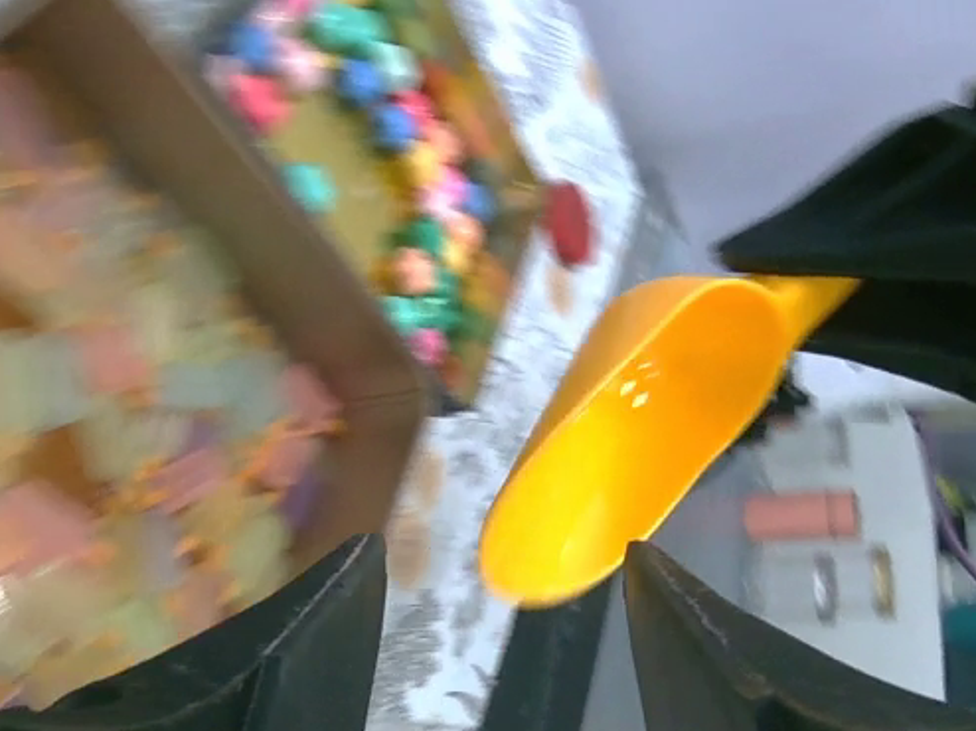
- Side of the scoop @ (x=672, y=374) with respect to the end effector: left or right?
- right
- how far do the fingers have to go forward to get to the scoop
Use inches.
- about 3.3 inches
